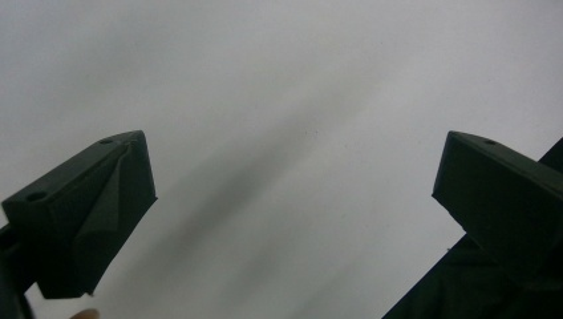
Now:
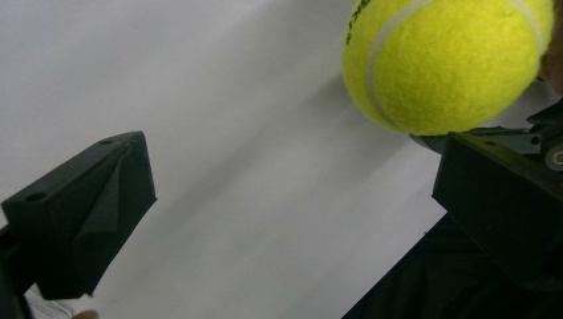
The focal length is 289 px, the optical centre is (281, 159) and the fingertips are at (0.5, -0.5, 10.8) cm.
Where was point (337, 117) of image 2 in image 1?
[351, 123]
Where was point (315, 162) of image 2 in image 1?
[328, 173]
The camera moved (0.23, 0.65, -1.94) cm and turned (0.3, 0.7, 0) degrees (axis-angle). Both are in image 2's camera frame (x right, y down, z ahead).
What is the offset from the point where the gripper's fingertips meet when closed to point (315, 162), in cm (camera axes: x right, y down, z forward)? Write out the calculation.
In image 1: (328, 173)
Lens distortion: small
With the camera's turn undone = (328, 173) rotated by (-0.3, -0.7, 0) degrees = (324, 174)
Disparity in y = 174 − 162 = 12 px
Pixels from centre = 174 − 159 = 15 px
Depth = (focal length × move down − pixels from centre × move ahead) / disparity = (289 × 0.65 − 15 × (-1.94)) / 12 = (187.85 − (-29.1)) / 12 = 216.95 / 12 = 18.1 cm
Right of the camera = (x − centre x) × depth / focal length = (315 − 281) × 18.1 / 289 = 2.1 cm
Down from the camera = (y − centre y) × depth / focal length = (162 − 159) × 18.1 / 289 = 0.2 cm
From the fingertips = (right, down, depth) − fingertips = (2.1, 0.2, 18.1) − (0.5, -0.5, 10.8) = (1.6, 0.7, 7.3) cm
Would closing now pinch that exact spot? no
